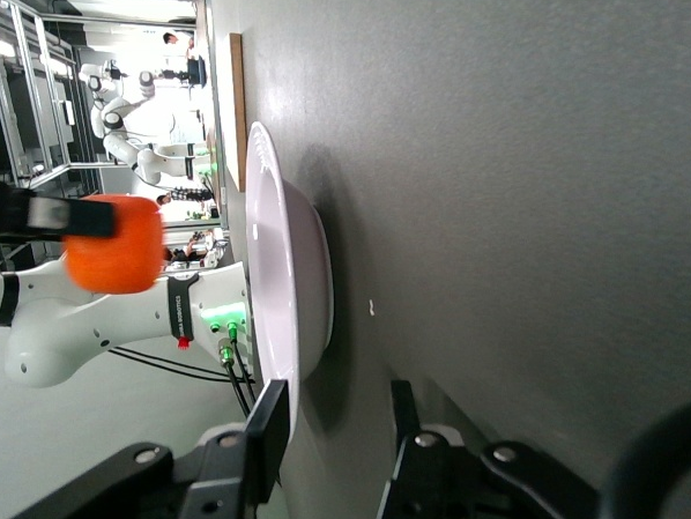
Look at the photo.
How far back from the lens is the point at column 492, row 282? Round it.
That's 12 centimeters.
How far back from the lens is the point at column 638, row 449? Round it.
That's 8 centimeters.
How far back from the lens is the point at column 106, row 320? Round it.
That's 76 centimeters.
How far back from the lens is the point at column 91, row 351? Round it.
That's 76 centimeters.
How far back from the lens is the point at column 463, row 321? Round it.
That's 14 centimeters.
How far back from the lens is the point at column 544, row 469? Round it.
That's 10 centimeters.
